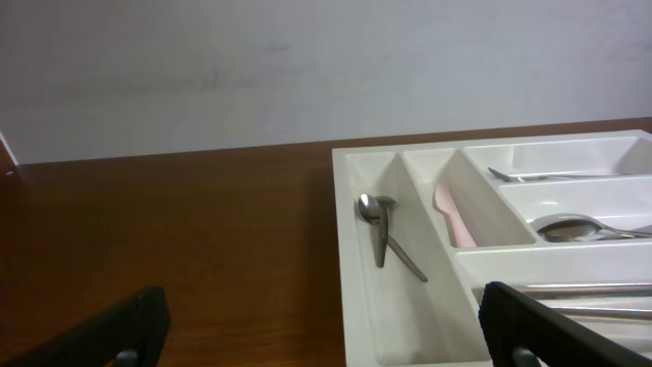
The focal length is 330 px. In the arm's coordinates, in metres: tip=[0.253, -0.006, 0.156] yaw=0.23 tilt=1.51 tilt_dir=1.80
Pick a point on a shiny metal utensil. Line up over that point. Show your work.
Shiny metal utensil: at (372, 205)
Spot straight below the gripper: below the image
Gap right in the image: about 0.048 m
Gap up in the image: about 0.276 m
Image right, in the arm's axes = (cos(yaw), sin(yaw)) = (cos(0.23), sin(0.23)) = (0.974, 0.228)
Image up, in the arm's axes = (-sin(yaw), cos(yaw)) = (-0.228, 0.974)
Move = gap right * image right + gap up * image up = 0.048 * (0.974, 0.228) + 0.276 * (-0.228, 0.974) = (-0.016, 0.280) m
Target = tip + move = (0.253, -0.006) + (-0.016, 0.280) = (0.237, 0.274) m
Length of the move = sqrt((-0.016)^2 + 0.280^2) = 0.280 m
Lined up before the move (within 0.02 m)? 0.280 >= 0.02, so no
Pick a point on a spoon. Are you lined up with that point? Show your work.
Spoon: at (560, 227)
Spot straight below the gripper: below the image
Gap right in the image: about 0.248 m
Gap up in the image: about 0.221 m
Image right, in the arm's axes = (cos(yaw), sin(yaw)) = (cos(0.23), sin(0.23)) = (0.974, 0.228)
Image up, in the arm's axes = (-sin(yaw), cos(yaw)) = (-0.228, 0.974)
Move = gap right * image right + gap up * image up = 0.248 * (0.974, 0.228) + 0.221 * (-0.228, 0.974) = (0.191, 0.272) m
Target = tip + move = (0.253, -0.006) + (0.191, 0.272) = (0.444, 0.266) m
Length of the move = sqrt(0.191^2 + 0.272^2) = 0.332 m
Lined up (within 0.02 m)? 0.332 >= 0.02, so no
